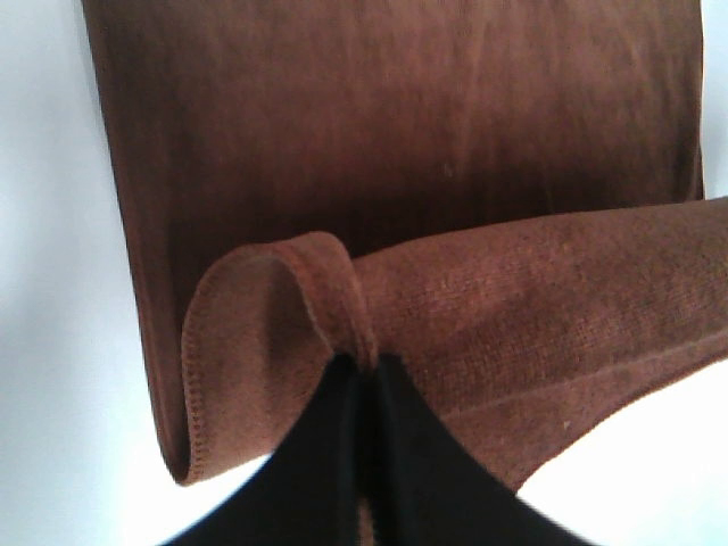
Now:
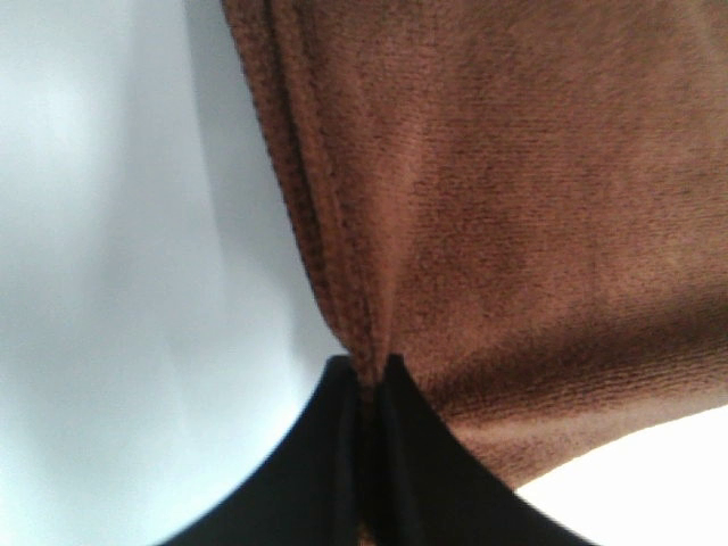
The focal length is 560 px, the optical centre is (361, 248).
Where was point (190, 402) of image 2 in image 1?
[36, 369]
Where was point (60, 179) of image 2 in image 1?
out of view
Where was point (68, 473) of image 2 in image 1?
out of view
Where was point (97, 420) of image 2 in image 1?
out of view
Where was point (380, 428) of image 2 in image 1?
on the gripper
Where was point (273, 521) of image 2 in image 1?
on the gripper
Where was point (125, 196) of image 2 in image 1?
out of view
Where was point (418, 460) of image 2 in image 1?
on the gripper
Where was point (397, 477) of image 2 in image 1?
on the gripper
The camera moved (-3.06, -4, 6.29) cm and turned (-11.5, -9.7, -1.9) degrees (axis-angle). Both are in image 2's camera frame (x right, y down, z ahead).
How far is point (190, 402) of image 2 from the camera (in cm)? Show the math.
Same point in image 1: (36, 369)
Lens distortion: small
With the camera's turn undone = (36, 369) rotated by (11.5, 9.7, 1.9) degrees = (156, 242)
Disparity in y = 242 - 402 = -160 px
Pixels from centre = 242 - 248 = -6 px
Depth = (focal length * move down - pixels from centre * move ahead) / disparity = (560 * (-4) - (-6) * 6.29) / (-160) = (-2240 - (-37.74)) / (-160) = -2202.26 / (-160) = 13.8 cm
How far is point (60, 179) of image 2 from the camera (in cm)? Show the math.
Same point in image 1: out of view, so can't triangulate
Estimated depth ~ 11.5 cm
